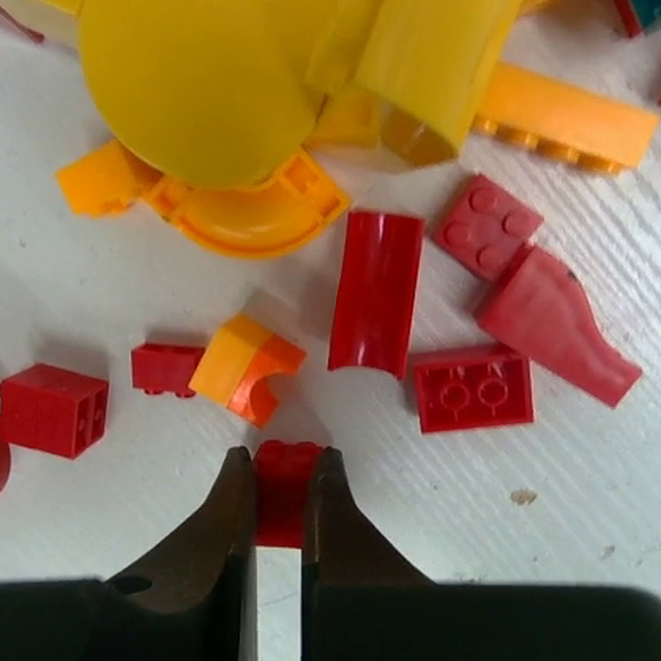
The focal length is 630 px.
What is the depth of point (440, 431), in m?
0.136
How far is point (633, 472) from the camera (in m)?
0.141
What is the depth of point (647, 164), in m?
0.123
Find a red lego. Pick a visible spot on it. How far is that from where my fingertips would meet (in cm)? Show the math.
Where the fingertips would meet: at (291, 464), depth ≈ 14.9 cm
Red lego: at (52, 410), depth ≈ 14.4 cm
Ahead = object depth − fingertip depth = 14.4 − 14.9 = -0.5 cm
Right of the fingertips ≈ -5.5 cm
Down from the fingertips ≈ -1.3 cm
Straight-line distance = √(ahead² + right² + down²) = √((-0.5)² + (-5.5)² + (-1.3)²) = 5.7 cm
